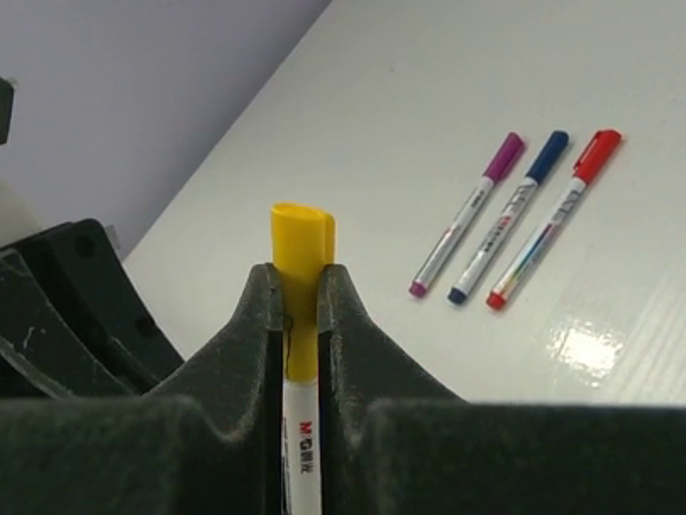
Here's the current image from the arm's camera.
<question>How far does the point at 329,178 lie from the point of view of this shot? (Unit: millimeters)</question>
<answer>620 mm</answer>
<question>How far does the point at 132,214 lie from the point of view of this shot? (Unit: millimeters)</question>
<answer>815 mm</answer>
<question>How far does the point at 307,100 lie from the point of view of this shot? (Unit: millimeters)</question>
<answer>743 mm</answer>
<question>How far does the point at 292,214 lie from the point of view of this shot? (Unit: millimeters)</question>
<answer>137 mm</answer>
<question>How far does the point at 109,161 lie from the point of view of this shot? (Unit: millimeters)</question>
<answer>782 mm</answer>
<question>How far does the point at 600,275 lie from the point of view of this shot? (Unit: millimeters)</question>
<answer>387 mm</answer>
